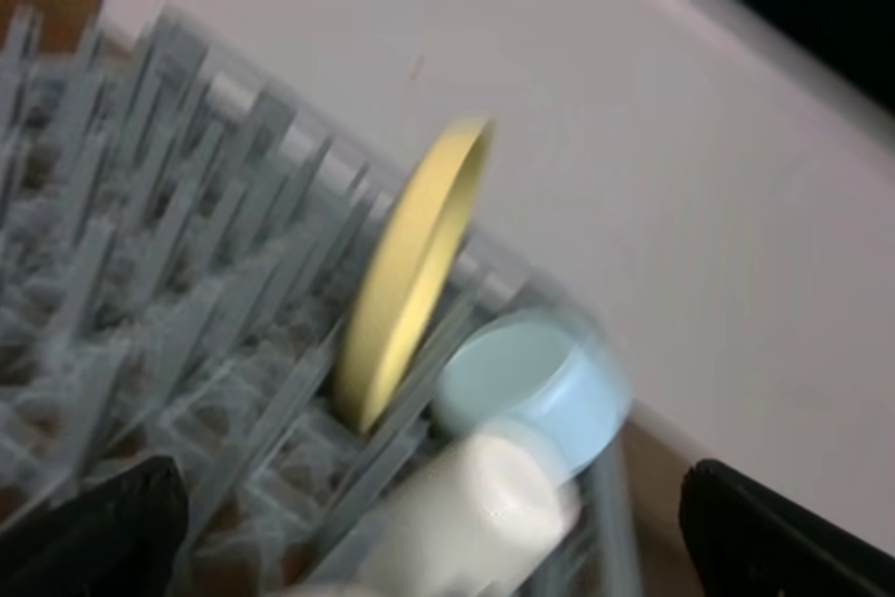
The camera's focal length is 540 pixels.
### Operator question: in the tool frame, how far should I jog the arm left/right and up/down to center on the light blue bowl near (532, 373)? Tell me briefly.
Move 0.062 meters to the right and 0.106 meters down.

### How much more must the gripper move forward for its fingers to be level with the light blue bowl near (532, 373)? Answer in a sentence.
To be level with the light blue bowl, the gripper must still advance 0.195 meters.

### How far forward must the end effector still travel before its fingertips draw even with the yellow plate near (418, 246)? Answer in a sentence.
Depth-wise, along the approach, the yellow plate lies in front of the fingers by 0.154 meters.

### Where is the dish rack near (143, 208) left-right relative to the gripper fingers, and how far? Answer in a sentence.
Lining my fingers up with the dish rack takes a sideways move of 0.188 meters to the left.

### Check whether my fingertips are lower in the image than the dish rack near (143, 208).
Yes.

